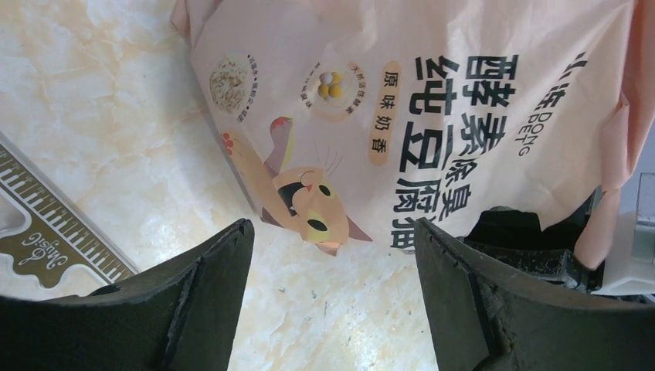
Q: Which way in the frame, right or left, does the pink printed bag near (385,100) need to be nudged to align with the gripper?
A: left
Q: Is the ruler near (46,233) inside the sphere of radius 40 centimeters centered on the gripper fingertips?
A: yes
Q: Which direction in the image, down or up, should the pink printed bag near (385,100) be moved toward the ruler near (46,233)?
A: down
